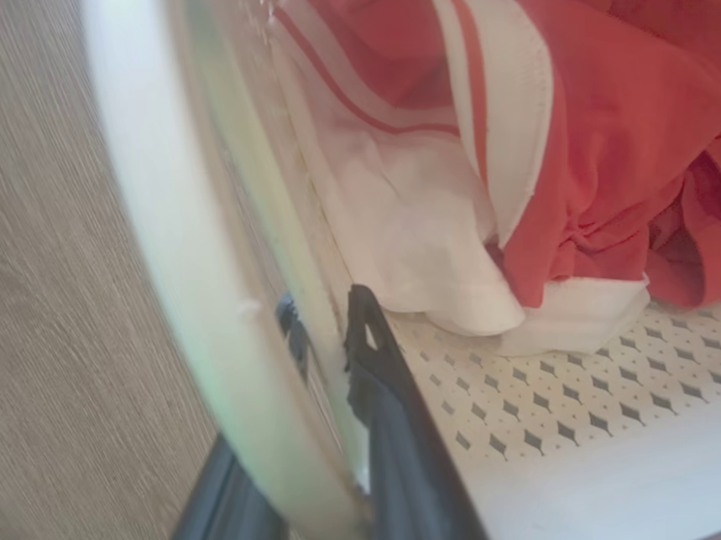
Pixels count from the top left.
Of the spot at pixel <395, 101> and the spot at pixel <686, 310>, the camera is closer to the spot at pixel <395, 101>.
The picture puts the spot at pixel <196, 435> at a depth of 0.346 meters.
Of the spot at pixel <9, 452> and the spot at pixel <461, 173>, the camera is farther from the spot at pixel <9, 452>.
